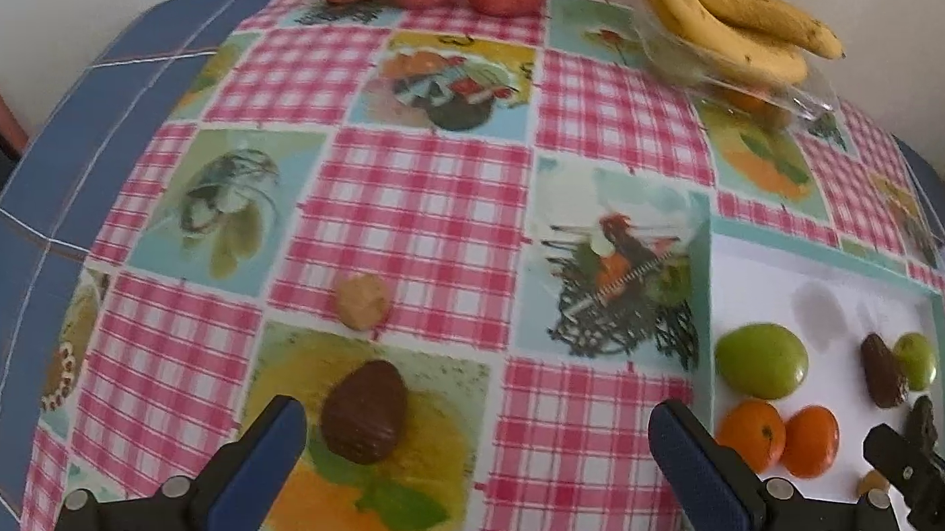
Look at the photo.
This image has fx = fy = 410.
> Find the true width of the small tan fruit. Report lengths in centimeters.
3
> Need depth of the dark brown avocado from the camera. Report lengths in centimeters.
15
